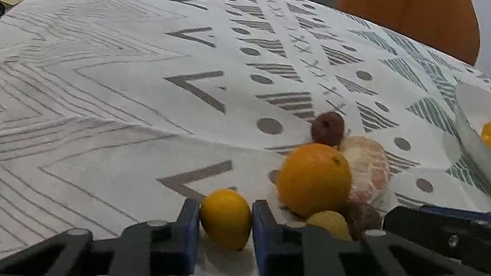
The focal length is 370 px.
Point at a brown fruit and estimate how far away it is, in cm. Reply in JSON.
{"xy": [364, 217], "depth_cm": 18.0}
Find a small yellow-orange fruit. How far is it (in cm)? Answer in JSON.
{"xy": [225, 218], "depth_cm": 14.4}
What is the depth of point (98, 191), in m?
0.167
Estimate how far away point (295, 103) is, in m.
0.272
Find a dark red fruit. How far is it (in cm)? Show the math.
Pixel: (326, 128)
Edge pixels: (310, 123), (345, 132)
Size in the image = sqrt((345 - 310)^2 + (132 - 123)^2) = 36 px
Real size ≈ 2.5 cm
Distance from the camera = focal length * real size / size in the image = 370 * 2.5 / 36 = 25.7 cm
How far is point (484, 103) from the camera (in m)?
0.362
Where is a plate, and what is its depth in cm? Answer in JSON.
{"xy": [486, 158], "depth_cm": 25.7}
